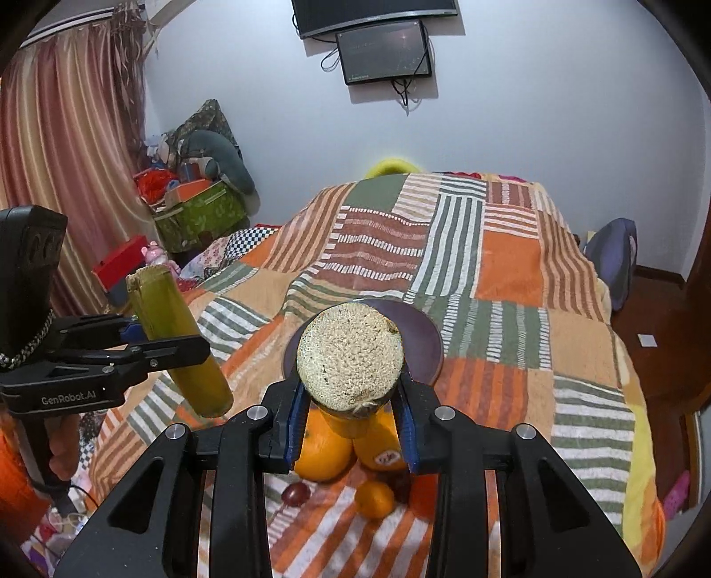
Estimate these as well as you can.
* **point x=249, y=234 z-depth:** 0.96 meters
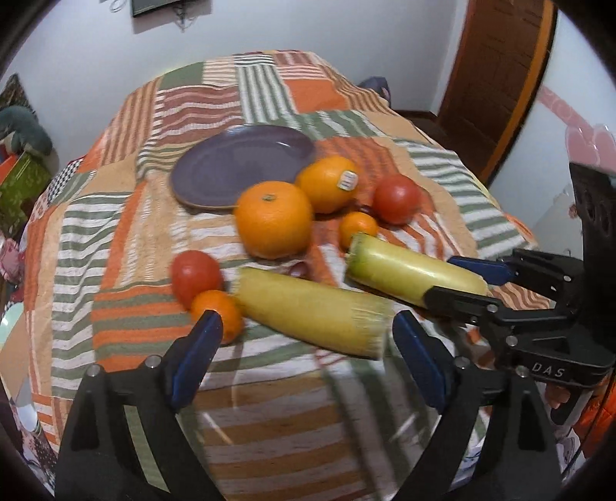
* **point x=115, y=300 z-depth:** 0.16 meters
